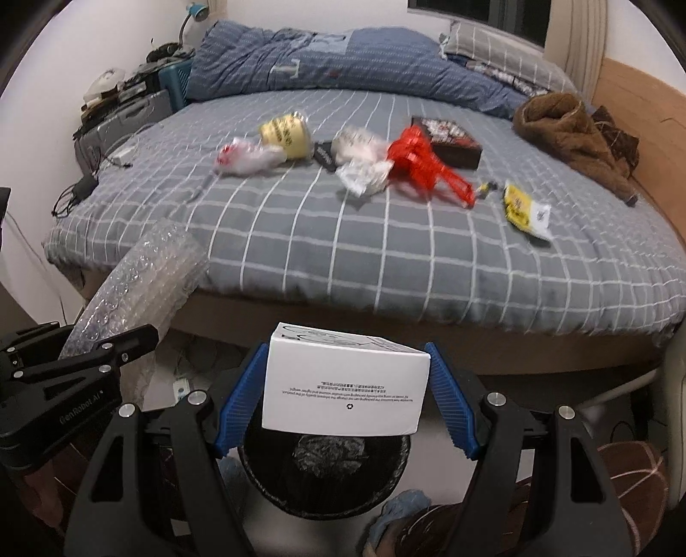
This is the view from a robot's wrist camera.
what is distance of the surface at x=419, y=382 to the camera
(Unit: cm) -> 10.4 cm
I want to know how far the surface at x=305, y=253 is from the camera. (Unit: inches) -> 10.4 in
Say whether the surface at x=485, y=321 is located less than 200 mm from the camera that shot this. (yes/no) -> No
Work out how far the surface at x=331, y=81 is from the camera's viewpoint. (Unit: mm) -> 812 mm
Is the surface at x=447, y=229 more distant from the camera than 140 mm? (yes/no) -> Yes
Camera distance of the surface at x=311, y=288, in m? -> 0.266 m
